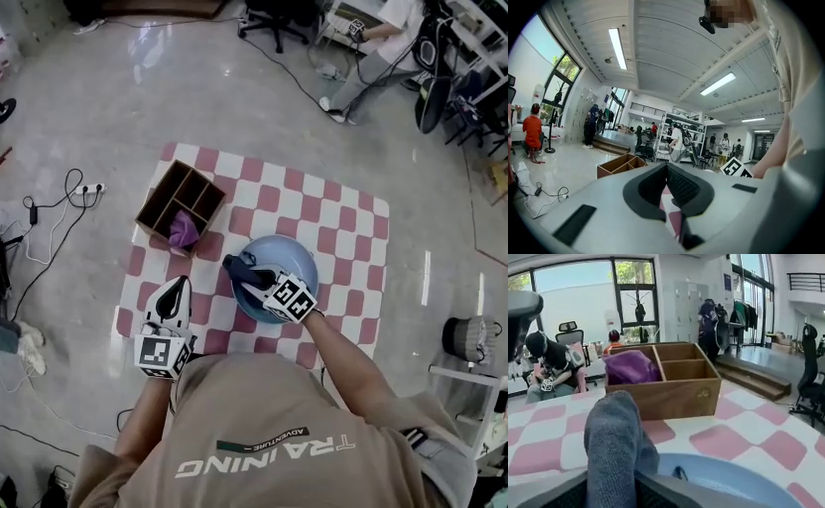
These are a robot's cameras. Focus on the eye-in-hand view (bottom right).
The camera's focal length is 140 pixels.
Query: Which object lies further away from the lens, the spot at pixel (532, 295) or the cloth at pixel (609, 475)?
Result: spot at pixel (532, 295)
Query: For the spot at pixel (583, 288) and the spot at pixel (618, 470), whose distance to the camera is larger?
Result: spot at pixel (583, 288)
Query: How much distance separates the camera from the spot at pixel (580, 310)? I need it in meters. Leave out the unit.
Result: 2.56
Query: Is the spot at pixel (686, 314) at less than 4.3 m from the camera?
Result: yes
